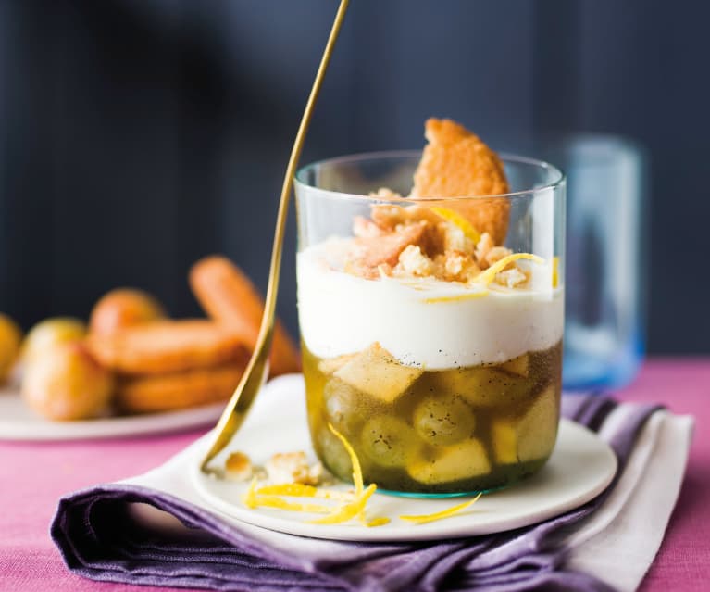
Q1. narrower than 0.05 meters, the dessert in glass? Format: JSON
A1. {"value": false}

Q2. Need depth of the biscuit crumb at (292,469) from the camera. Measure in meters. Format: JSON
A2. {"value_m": 0.518}

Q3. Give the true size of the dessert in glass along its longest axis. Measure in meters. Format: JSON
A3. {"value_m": 0.111}

